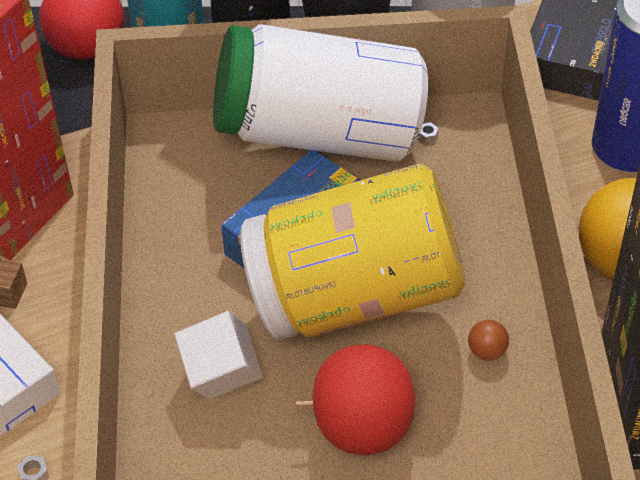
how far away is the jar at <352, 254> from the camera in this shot 82.4cm
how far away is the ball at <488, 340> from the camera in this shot 87.7cm
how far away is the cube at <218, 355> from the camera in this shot 84.9cm
